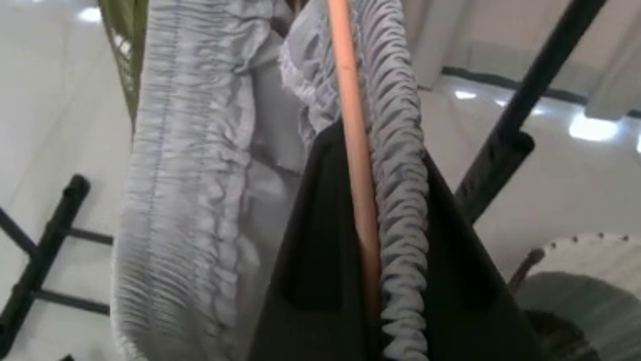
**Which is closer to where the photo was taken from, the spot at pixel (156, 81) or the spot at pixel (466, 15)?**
Between the spot at pixel (156, 81) and the spot at pixel (466, 15), the lens is nearest to the spot at pixel (156, 81).

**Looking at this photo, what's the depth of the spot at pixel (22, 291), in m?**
Measured from the camera, the spot at pixel (22, 291) is 1.09 m away.

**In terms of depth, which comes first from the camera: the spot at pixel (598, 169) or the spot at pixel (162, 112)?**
When the spot at pixel (598, 169) and the spot at pixel (162, 112) are compared by distance to the camera, the closer is the spot at pixel (162, 112).

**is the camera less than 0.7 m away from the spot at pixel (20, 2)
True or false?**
False

